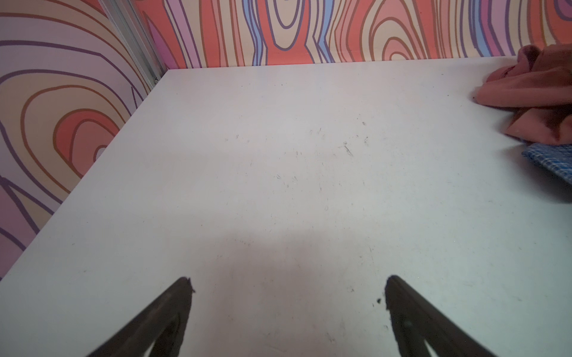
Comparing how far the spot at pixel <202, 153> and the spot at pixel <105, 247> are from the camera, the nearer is the spot at pixel <105, 247>.
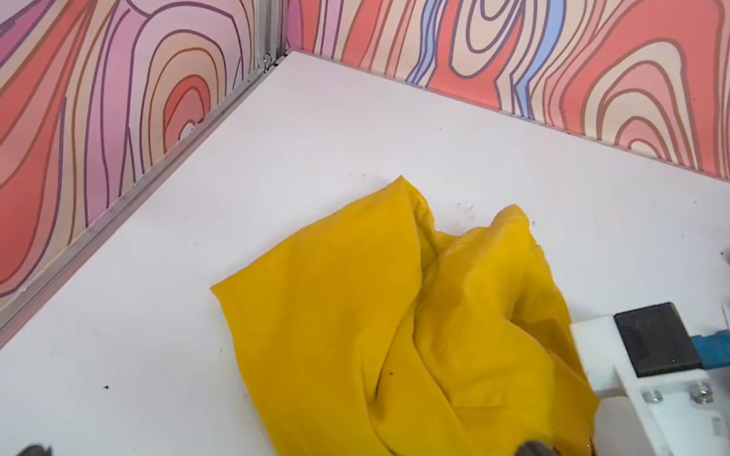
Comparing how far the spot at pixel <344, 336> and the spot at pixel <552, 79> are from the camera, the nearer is the spot at pixel <344, 336>.
